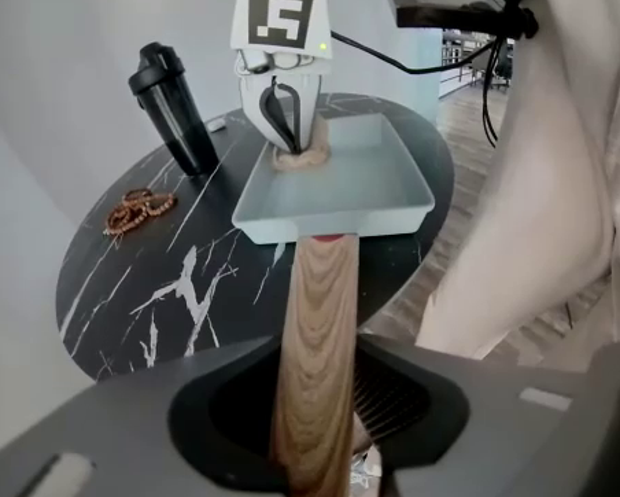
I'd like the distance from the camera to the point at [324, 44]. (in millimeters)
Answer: around 133 millimeters
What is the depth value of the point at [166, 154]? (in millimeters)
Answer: around 464 millimeters
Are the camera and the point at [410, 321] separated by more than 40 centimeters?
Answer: yes
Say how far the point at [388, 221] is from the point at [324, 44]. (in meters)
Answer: around 0.165 meters
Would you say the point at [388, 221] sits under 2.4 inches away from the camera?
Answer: no
